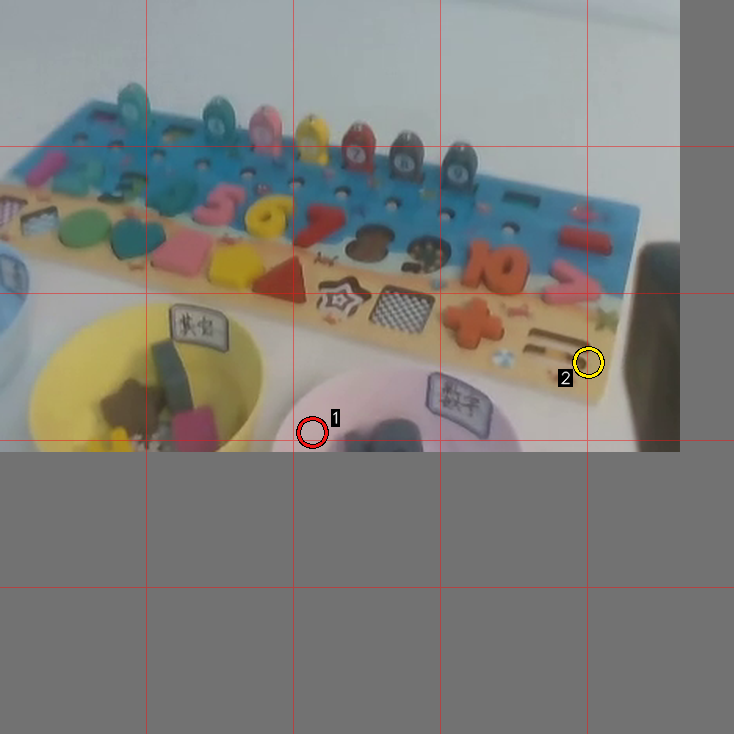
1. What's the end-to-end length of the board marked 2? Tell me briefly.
I make the board marked 2 about 44.2 cm.
